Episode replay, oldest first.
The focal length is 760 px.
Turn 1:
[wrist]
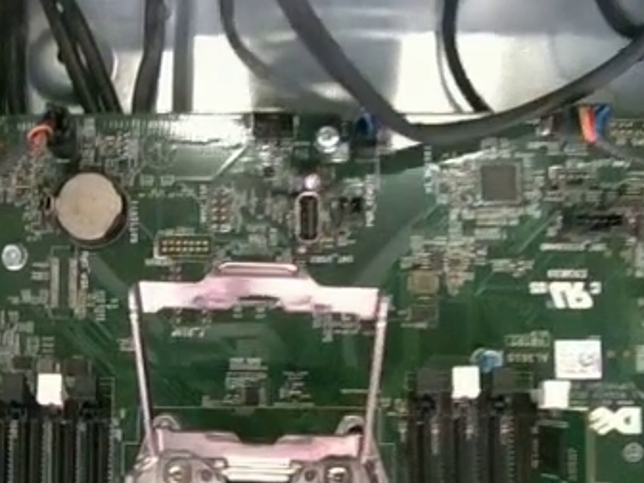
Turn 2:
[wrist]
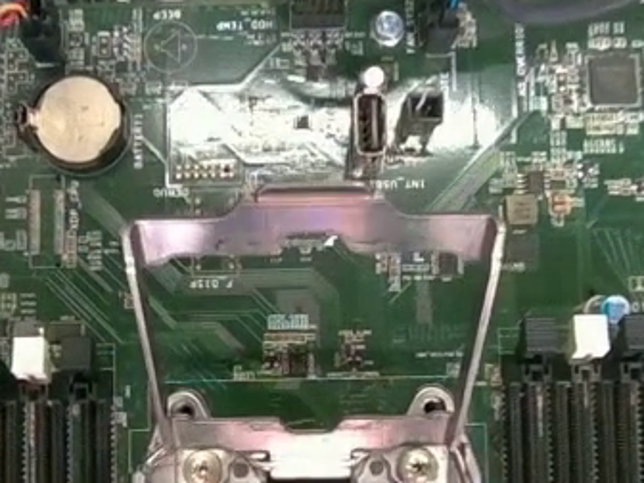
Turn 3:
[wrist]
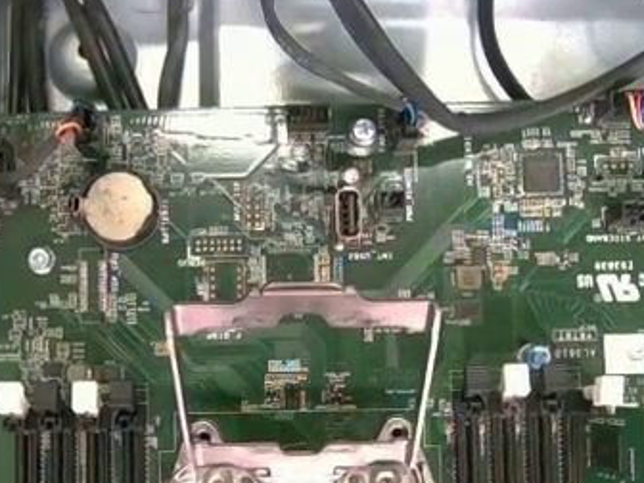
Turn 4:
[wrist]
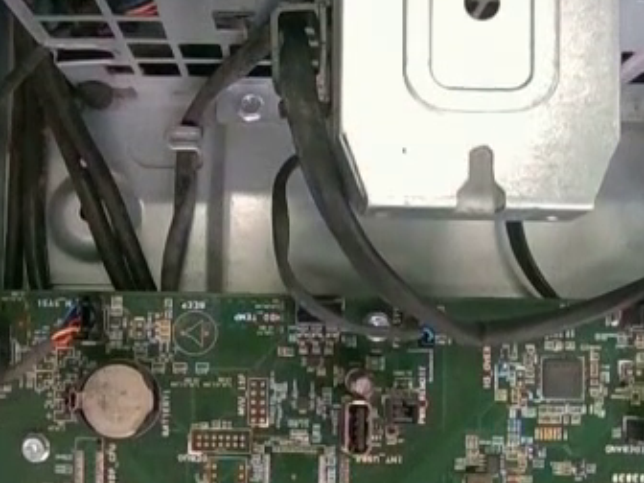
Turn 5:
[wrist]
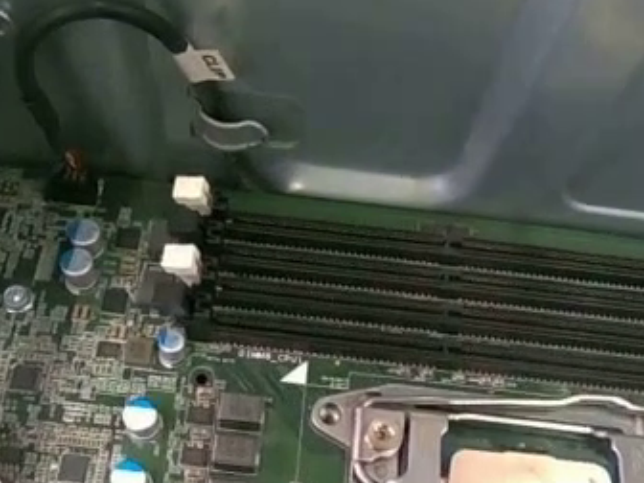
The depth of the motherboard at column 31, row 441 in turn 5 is 0.17 m.
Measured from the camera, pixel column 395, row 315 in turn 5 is 0.20 m away.
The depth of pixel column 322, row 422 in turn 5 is 0.18 m.
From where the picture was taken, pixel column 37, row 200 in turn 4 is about 0.23 m away.
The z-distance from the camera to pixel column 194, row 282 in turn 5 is 0.18 m.
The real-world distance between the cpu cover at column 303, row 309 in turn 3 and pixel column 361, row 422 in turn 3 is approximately 0.04 m.
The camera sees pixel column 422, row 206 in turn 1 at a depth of 0.23 m.
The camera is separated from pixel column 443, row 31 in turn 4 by 0.14 m.
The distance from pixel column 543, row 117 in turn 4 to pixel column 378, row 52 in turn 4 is 0.03 m.
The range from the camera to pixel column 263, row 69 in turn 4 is 0.22 m.
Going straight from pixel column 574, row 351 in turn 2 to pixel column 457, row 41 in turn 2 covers 0.08 m.
